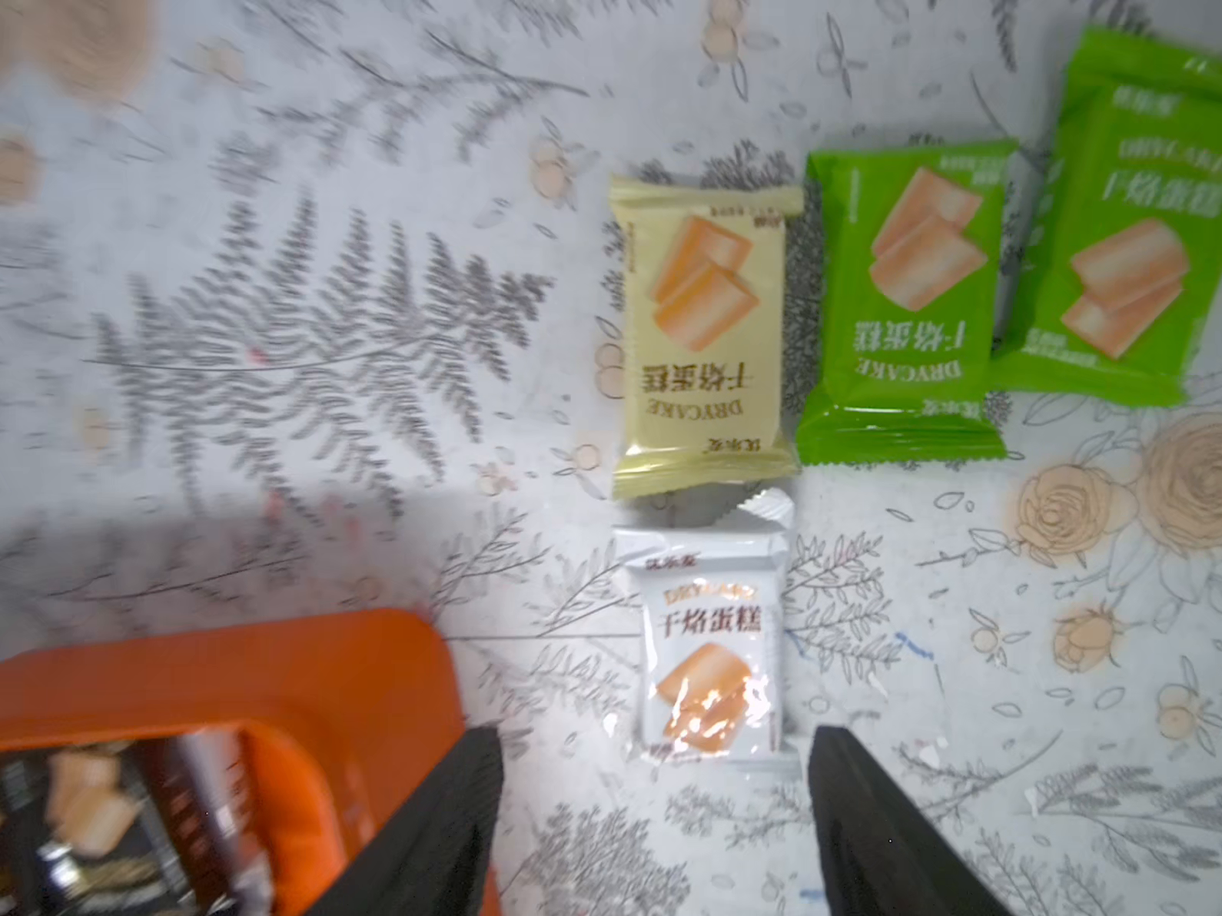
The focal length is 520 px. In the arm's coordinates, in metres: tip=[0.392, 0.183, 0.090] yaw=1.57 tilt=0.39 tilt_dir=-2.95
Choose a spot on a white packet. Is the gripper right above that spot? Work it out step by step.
White packet: pixel (705, 578)
Spot straight below the gripper: (673, 629)
Gap right in the image ≈ 0.009 m
Gap up in the image ≈ 0.014 m
Image right, in the arm's axes = (cos(yaw), sin(yaw)) = (cos(1.57), sin(1.57)) = (0.001, 1.000)
Image up, in the arm's axes = (-sin(yaw), cos(yaw)) = (-1.000, 0.001)
Move = gap right * image right + gap up * image up = 0.009 * (0.001, 1.000) + 0.014 * (-1.000, 0.001) = (-0.014, 0.009) m
Target = tip + move = (0.392, 0.183) + (-0.014, 0.009) = (0.378, 0.192) m
Distance to move = sqrt((-0.014)^2 + 0.009^2) = 0.017 m
Lined up (within 0.02 m)? 0.017 < 0.02, so yes
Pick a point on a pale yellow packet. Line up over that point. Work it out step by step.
Pale yellow packet: pixel (705, 238)
Spot straight below the gripper: (673, 629)
Gap right in the image ≈ 0.007 m
Gap up in the image ≈ 0.103 m
Image right, in the arm's axes = (cos(yaw), sin(yaw)) = (cos(1.57), sin(1.57)) = (0.001, 1.000)
Image up, in the arm's axes = (-sin(yaw), cos(yaw)) = (-1.000, 0.001)
Move = gap right * image right + gap up * image up = 0.007 * (0.001, 1.000) + 0.103 * (-1.000, 0.001) = (-0.103, 0.007) m
Target = tip + move = (0.392, 0.183) + (-0.103, 0.007) = (0.289, 0.190) m
Distance to move = sqrt((-0.103)^2 + 0.007^2) = 0.103 m
Lined up already (within 0.02 m)? 0.103 >= 0.02, so no
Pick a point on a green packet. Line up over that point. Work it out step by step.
Green packet: pixel (1162, 123)
Spot straight below the gripper: (673, 629)
Gap right in the image ≈ 0.121 m
Gap up in the image ≈ 0.128 m
Image right, in the arm's axes = (cos(yaw), sin(yaw)) = (cos(1.57), sin(1.57)) = (0.001, 1.000)
Image up, in the arm's axes = (-sin(yaw), cos(yaw)) = (-1.000, 0.001)
Move = gap right * image right + gap up * image up = 0.121 * (0.001, 1.000) + 0.128 * (-1.000, 0.001) = (-0.128, 0.121) m
Target = tip + move = (0.392, 0.183) + (-0.128, 0.121) = (0.264, 0.304) m
Distance to move = sqrt((-0.128)^2 + 0.121^2) = 0.176 m
Lined up already (within 0.02 m)? 0.176 >= 0.02, so no
